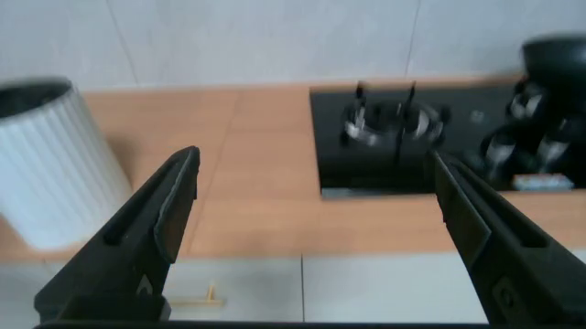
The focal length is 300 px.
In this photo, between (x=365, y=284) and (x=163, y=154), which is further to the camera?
(x=163, y=154)

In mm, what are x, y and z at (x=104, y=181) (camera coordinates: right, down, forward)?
(-276, 27, 443)

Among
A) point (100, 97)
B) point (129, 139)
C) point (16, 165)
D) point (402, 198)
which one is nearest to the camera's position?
point (16, 165)

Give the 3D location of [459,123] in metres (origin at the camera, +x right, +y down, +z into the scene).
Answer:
(0.361, -0.085, 0.636)

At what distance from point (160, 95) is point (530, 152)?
849mm

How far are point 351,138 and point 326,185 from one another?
0.146m

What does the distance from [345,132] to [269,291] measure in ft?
1.131

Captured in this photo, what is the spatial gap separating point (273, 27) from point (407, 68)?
40.7cm

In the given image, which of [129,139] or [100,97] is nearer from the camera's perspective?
[129,139]

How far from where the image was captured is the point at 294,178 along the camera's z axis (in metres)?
0.515

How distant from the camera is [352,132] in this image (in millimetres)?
612

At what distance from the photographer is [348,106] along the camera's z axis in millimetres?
688

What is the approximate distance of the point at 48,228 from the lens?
1.336 ft

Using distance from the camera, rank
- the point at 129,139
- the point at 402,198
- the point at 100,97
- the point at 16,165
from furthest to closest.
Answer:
1. the point at 100,97
2. the point at 129,139
3. the point at 402,198
4. the point at 16,165

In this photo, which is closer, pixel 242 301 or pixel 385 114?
pixel 242 301

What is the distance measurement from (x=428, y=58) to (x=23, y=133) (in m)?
0.913

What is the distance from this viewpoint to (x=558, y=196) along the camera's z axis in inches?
19.05

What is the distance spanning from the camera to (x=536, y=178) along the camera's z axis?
51.3cm

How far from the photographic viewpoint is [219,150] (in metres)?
0.586

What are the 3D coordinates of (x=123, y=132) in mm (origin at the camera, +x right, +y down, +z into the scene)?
(-365, -67, 651)

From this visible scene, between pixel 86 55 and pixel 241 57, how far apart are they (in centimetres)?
43.8

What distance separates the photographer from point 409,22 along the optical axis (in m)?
0.793

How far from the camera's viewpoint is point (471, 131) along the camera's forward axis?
616 mm
